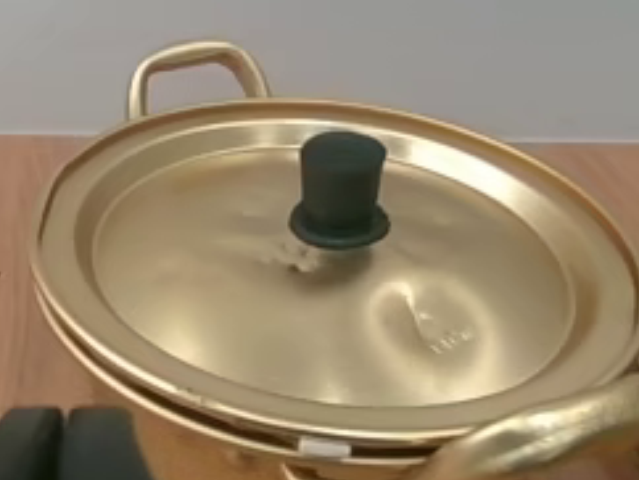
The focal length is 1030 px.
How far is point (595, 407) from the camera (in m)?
0.205
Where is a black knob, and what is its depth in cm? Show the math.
Pixel: (341, 188)
Edge pixels: (337, 249), (341, 130)
Apparent span = √((341 − 337)² + (249 − 130)²) = 119 px
Real span ≈ 3.3 cm
Depth = focal length × real span ÷ apparent span = 1030 × 3.3 ÷ 119 = 28.6 cm
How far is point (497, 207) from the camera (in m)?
0.320
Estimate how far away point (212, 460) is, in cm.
24.4
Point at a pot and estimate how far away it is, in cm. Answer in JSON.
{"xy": [347, 357], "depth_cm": 24.7}
